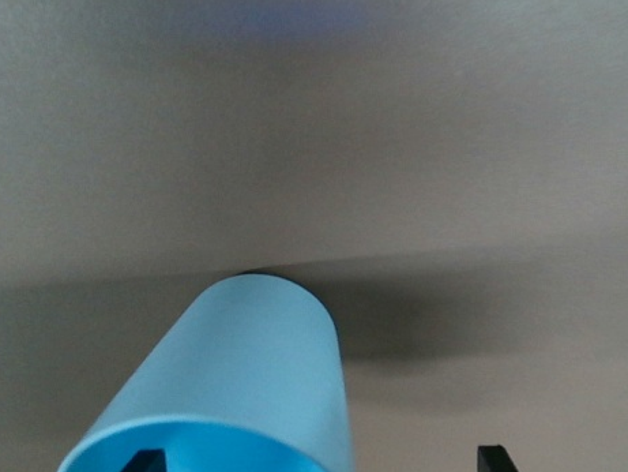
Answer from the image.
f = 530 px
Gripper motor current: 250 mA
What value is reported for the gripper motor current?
250 mA
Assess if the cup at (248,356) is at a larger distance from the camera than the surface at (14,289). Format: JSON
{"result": false}
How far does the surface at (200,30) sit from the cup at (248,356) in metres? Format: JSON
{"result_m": 0.095}
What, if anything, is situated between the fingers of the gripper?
Part of a blue cup
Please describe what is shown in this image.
The image shows a light blue cup on a plain greyish-brown surface, with the dark tips of a gripper visible at the bottom edge.
